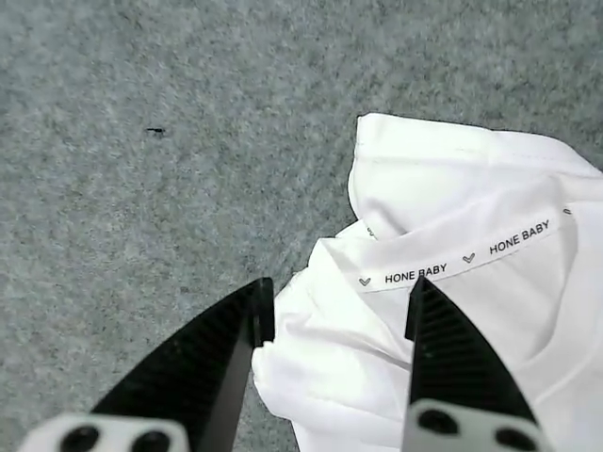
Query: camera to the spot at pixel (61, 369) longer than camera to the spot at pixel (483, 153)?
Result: Yes.
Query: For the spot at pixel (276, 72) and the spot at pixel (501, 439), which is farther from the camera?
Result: spot at pixel (276, 72)
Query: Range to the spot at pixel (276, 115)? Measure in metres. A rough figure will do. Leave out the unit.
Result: 0.20
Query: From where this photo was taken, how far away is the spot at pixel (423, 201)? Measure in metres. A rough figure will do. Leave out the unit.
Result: 0.18
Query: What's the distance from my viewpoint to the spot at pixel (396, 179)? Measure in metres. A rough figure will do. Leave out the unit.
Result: 0.19
